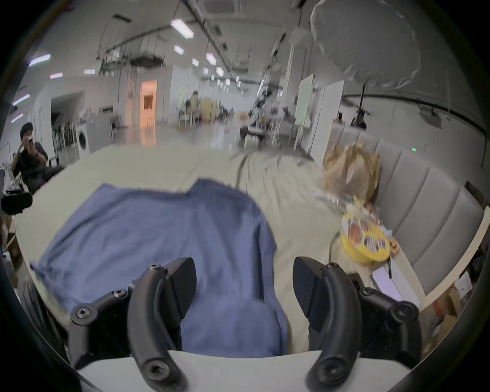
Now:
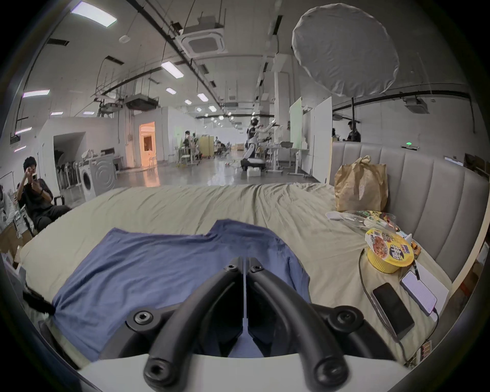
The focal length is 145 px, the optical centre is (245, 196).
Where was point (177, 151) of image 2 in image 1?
[177, 112]
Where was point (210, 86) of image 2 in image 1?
[221, 49]
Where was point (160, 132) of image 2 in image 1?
[162, 92]
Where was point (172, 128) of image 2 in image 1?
[174, 88]
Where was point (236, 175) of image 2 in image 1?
[235, 143]
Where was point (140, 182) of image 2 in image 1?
[136, 142]
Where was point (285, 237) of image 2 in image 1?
[263, 205]
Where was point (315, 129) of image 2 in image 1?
[321, 109]
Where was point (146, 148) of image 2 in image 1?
[146, 107]
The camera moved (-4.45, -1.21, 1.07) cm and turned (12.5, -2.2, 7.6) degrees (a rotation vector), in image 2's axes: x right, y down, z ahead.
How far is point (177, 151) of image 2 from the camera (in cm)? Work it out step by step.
Match in image 1: (177, 112)
Lens distortion: too large to triangulate
Estimated depth ~ 630.9 cm
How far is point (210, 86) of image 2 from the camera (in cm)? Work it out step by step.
Match in image 1: (221, 49)
Lens distortion: too large to triangulate
Estimated depth ~ 586.6 cm
